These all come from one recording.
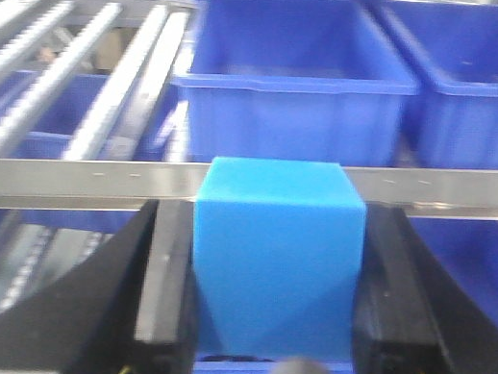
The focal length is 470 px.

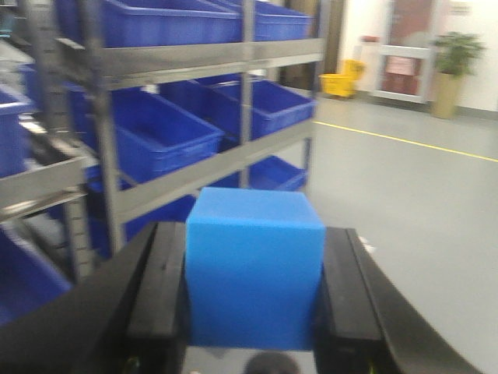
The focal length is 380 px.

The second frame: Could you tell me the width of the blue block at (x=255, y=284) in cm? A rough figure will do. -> Approximately 3 centimeters.
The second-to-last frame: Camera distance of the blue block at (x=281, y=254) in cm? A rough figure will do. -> Roughly 10 centimeters.
